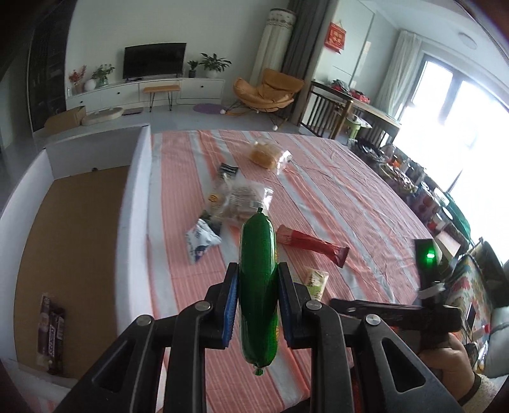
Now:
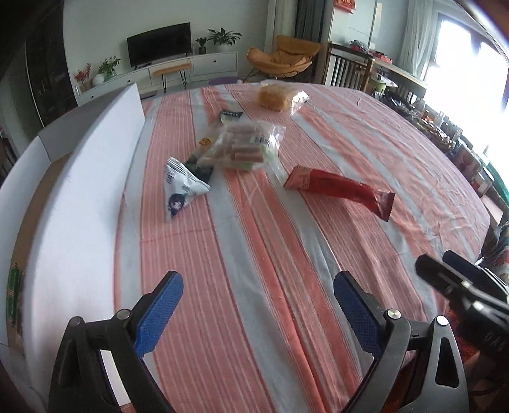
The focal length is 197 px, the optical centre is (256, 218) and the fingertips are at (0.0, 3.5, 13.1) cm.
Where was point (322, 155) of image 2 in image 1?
[299, 214]
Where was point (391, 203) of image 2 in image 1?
[346, 254]
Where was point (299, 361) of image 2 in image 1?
[290, 361]
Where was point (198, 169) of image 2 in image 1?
[212, 224]
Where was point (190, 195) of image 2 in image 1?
[209, 246]
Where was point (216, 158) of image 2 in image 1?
[225, 217]
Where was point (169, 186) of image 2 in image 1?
[196, 239]
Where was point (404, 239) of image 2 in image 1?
[355, 278]
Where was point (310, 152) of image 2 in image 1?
[290, 211]
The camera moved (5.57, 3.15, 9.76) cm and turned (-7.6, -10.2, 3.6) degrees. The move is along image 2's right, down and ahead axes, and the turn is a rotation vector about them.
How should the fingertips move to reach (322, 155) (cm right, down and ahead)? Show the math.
Same point in image 1: (299, 214)
Lens distortion: too large to triangulate
Estimated depth ≈ 29.1 cm
Right of the camera ≈ 10.5 cm
Down from the camera ≈ -10.1 cm
Offset = (right, down, depth) − fingertips = (10.5, -10.1, 29.1) − (0.0, 3.5, 13.1) = (10.5, -13.6, 16.0) cm
Would the fingertips close on that exact spot? no
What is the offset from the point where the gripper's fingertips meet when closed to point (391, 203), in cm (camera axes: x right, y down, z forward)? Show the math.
Same point in image 1: (346, 254)
Lens distortion: too large to triangulate
Estimated depth ≈ 19.3 cm
Right of the camera ≈ 15.9 cm
Down from the camera ≈ -1.8 cm
Offset = (right, down, depth) − fingertips = (15.9, -1.8, 19.3) − (0.0, 3.5, 13.1) = (15.9, -5.3, 6.2) cm
Would the fingertips close on that exact spot? no
